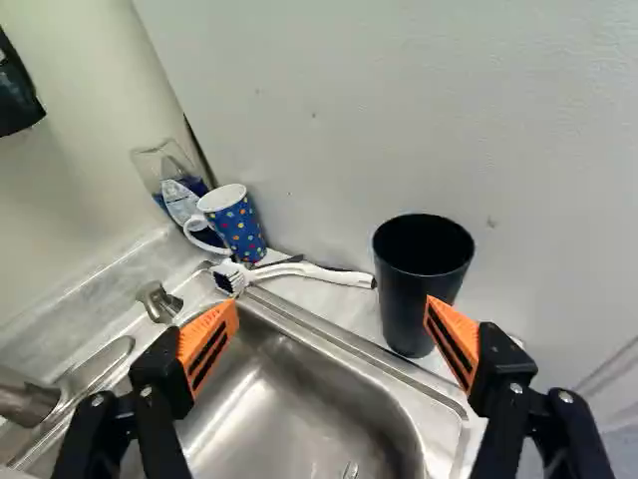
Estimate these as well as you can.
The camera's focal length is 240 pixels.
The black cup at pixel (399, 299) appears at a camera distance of 229 millimeters.
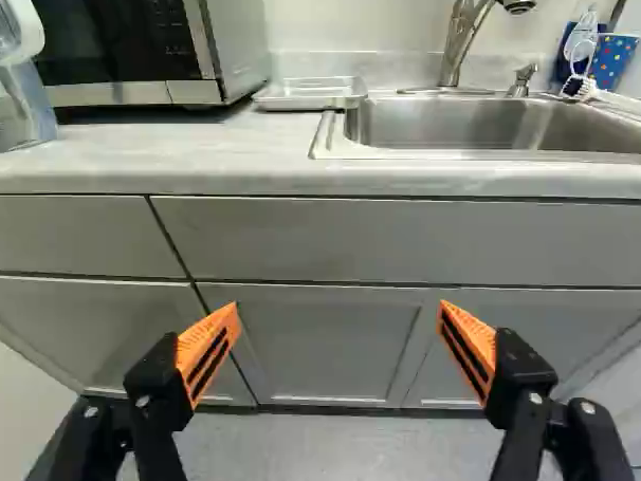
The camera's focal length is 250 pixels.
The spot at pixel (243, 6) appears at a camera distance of 526 millimeters.
